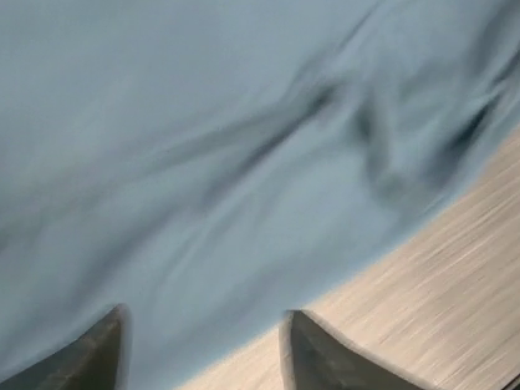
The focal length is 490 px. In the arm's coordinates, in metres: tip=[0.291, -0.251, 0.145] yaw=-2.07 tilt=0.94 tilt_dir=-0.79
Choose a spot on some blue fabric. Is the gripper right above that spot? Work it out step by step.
Blue fabric: pixel (189, 138)
Where the gripper would land: (125, 290)
Error right in the image ≈ 0.036 m
Error up in the image ≈ 0.086 m
Image right, in the arm's axes = (cos(yaw), sin(yaw)) = (cos(-2.07), sin(-2.07)) = (-0.479, -0.878)
Image up, in the arm's axes = (-sin(yaw), cos(yaw)) = (0.878, -0.479)
Move = error right × image right + error up × image up = 0.036 × (-0.479, -0.878) + 0.086 × (0.878, -0.479) = (0.058, -0.073) m
Target = tip + move = (0.291, -0.251) + (0.058, -0.073) = (0.349, -0.324) m
Length of the move = √(0.058² + (-0.073)²) = 0.093 m
Lined up (within 0.02 m)? 0.093 ≥ 0.02, so no
